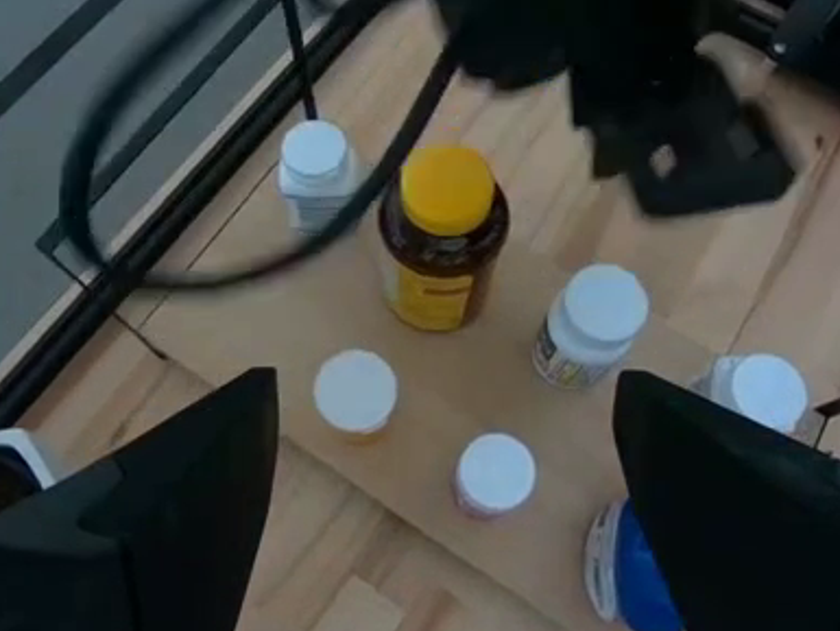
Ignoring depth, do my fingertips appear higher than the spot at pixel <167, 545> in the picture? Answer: yes
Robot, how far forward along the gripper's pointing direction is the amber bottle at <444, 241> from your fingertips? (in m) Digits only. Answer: 0.252
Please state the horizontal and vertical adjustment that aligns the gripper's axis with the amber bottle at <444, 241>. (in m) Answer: right by 0.014, down by 0.047
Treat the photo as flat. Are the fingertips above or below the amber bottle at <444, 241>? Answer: below
